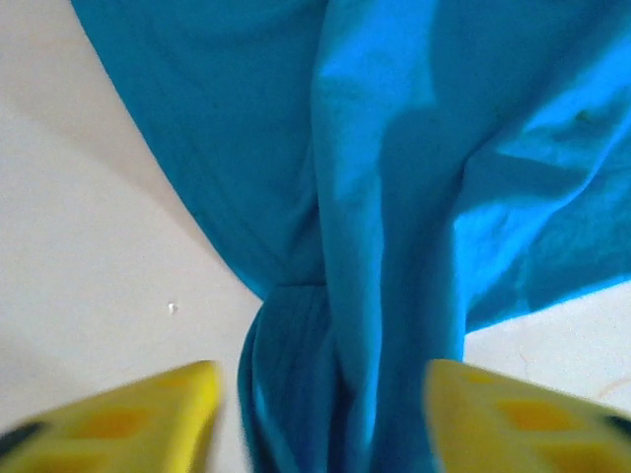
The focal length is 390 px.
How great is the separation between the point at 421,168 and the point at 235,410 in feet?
0.514

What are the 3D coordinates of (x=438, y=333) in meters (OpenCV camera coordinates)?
(0.053, 0.043, 0.169)

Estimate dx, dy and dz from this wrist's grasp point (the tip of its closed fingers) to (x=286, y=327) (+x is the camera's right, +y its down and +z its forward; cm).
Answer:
(-1.5, 0.6, 7.9)

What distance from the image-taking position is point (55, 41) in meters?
0.188

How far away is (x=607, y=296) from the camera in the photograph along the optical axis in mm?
175

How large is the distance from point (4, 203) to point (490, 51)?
0.252m

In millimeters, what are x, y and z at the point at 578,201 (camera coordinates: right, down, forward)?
(116, -15, 170)

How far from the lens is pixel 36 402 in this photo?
8.74 inches

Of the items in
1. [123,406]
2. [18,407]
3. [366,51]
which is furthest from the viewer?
[18,407]

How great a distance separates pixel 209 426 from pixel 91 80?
18.1 cm

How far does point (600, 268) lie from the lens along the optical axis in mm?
171

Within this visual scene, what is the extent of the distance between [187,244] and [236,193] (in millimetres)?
38

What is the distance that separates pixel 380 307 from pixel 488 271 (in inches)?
2.13

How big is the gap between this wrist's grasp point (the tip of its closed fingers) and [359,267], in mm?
77

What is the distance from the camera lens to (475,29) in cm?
16.4

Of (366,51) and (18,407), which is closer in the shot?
(366,51)

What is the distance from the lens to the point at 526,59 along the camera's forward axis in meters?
0.162

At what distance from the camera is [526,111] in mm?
162

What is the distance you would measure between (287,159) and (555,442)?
0.484 feet

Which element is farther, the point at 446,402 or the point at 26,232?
the point at 26,232

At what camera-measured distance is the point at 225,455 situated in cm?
21.2

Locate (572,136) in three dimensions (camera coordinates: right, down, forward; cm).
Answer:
(11.0, -4.3, 16.4)

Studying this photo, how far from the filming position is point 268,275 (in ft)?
0.623

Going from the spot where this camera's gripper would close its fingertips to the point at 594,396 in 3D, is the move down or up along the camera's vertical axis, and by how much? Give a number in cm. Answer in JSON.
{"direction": "down", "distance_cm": 4.2}

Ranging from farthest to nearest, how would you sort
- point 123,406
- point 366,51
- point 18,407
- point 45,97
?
point 18,407
point 45,97
point 366,51
point 123,406

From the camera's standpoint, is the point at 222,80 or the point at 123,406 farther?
the point at 222,80

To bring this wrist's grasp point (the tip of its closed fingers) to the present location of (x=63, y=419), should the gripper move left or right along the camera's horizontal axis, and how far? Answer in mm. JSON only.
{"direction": "left", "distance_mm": 45}
